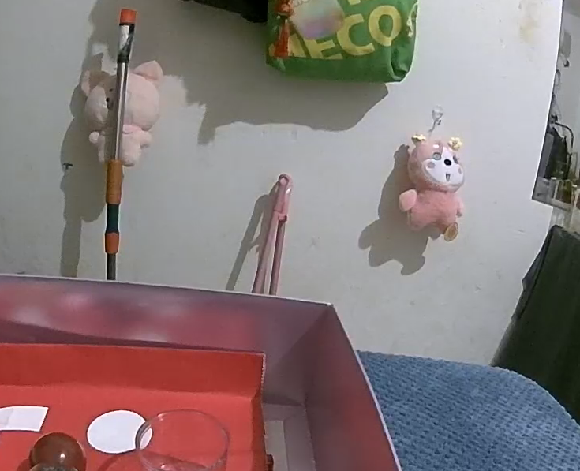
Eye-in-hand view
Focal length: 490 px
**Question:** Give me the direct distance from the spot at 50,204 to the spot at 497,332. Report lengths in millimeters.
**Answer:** Around 1304 millimeters.

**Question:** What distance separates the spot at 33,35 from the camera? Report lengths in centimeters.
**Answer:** Around 103.0 centimeters.

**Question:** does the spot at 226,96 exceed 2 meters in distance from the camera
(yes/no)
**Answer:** No.

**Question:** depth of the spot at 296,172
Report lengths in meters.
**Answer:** Around 1.187 meters.

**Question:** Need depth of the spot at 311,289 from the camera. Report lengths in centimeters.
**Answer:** Around 126.4 centimeters.

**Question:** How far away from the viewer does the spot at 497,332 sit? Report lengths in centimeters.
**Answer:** Around 135.2 centimeters.

